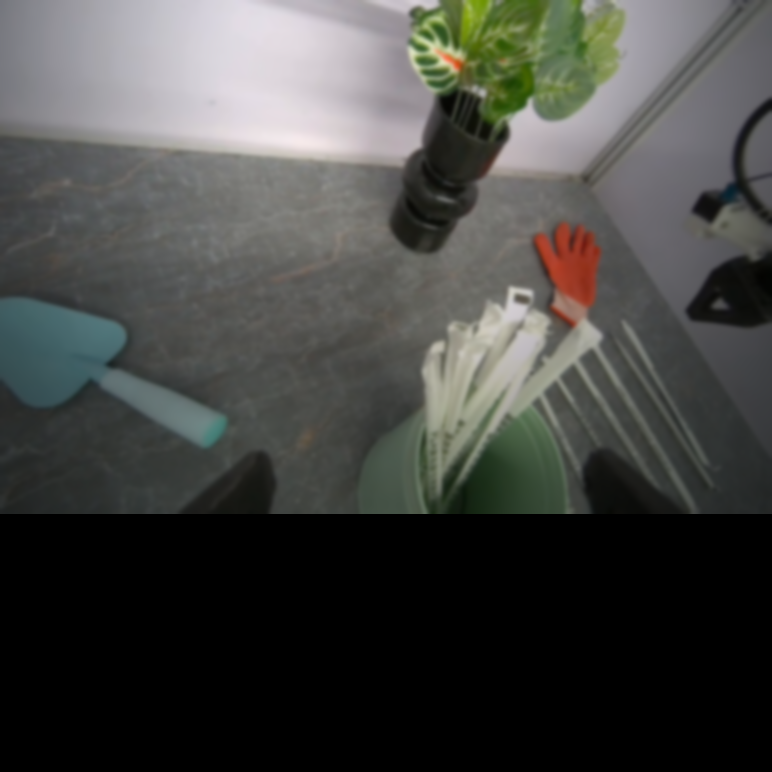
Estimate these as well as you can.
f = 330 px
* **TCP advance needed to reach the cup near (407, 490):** 5.6 centimeters
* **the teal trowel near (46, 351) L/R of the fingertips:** Left
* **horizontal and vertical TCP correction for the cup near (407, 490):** 0.9 centimeters to the left / 9.7 centimeters down
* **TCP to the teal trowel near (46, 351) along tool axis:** 15.3 centimeters
